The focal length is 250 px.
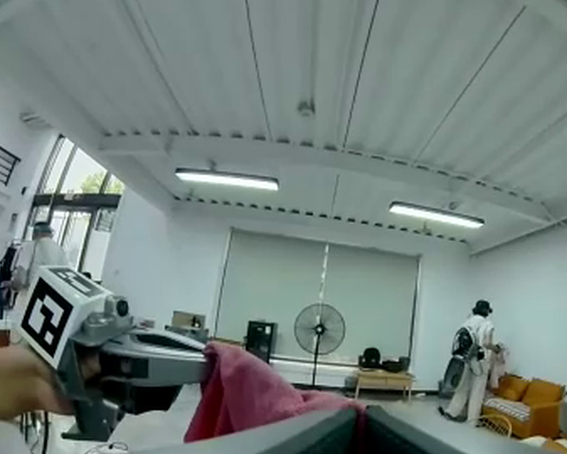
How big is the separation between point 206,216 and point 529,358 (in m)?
5.858

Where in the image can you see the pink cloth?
(244, 384)

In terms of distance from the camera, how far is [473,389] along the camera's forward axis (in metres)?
2.124

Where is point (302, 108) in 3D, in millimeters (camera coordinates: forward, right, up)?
(2198, 122, 1020)

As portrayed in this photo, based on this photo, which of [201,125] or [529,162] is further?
[201,125]

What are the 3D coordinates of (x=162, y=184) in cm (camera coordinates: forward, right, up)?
(447.0, -205.8, 76.0)

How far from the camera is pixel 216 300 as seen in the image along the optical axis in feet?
14.761

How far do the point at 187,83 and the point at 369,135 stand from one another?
5.434 feet

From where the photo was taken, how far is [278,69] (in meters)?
1.893

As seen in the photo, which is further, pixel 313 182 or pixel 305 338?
pixel 305 338

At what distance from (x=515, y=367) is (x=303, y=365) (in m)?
3.454

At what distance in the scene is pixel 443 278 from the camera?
4074 millimetres

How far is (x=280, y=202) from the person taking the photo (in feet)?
14.434

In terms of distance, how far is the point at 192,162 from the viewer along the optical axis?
11.640 feet

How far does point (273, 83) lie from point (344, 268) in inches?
131.99

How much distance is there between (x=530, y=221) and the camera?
2.523 meters

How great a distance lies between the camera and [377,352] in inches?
153.63

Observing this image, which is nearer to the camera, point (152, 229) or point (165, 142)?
point (165, 142)
